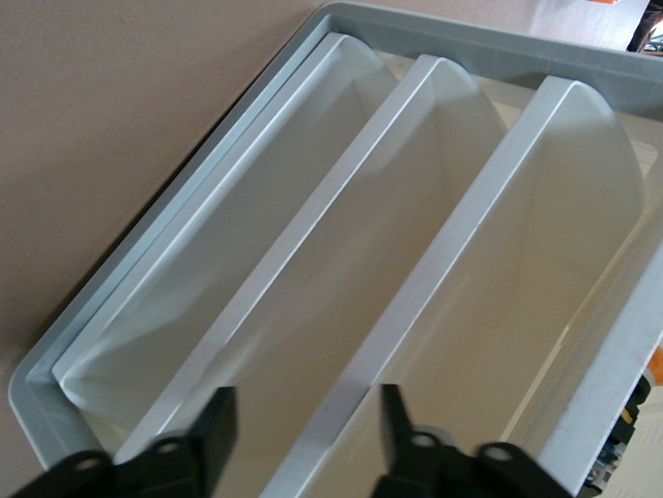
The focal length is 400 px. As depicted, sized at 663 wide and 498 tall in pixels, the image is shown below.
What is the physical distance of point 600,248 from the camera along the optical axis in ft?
0.741

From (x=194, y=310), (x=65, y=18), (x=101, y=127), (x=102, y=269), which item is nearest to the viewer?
(x=65, y=18)

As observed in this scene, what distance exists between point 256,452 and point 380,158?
0.175 m

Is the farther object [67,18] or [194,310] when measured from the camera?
[194,310]

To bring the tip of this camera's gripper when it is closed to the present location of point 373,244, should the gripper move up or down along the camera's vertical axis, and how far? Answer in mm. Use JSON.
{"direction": "up", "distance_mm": 67}

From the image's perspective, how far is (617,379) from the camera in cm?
11.8

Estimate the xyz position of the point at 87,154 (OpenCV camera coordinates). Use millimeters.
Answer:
(-116, -47, 187)

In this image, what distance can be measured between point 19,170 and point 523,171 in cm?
21.7

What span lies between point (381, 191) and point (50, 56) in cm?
15.4

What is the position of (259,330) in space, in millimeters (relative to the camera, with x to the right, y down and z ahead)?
(-35, 35, 185)

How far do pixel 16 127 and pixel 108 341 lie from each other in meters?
0.114

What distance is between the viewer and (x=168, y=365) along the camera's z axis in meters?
0.241

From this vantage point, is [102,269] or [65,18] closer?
[65,18]

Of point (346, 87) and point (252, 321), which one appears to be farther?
point (346, 87)

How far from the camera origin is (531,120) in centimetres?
16.9

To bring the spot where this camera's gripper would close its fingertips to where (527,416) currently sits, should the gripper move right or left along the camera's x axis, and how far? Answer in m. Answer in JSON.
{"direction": "right", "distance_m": 0.075}

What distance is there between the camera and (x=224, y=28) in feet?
0.683

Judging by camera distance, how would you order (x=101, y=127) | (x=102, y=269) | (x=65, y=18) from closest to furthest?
(x=65, y=18)
(x=101, y=127)
(x=102, y=269)

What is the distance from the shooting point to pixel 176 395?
0.171 metres

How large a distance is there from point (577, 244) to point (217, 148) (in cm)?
21.3

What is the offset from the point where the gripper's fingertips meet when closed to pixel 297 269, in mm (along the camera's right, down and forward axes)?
(-7, -55, 24)

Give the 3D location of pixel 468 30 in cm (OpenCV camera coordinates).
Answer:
(6.3, -10.5, 18.8)

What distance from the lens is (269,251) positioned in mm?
183

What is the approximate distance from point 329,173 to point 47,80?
0.123 meters

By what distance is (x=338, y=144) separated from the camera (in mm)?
264

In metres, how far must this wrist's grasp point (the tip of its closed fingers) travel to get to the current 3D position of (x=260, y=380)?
0.046

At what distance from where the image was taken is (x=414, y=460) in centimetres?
10.5
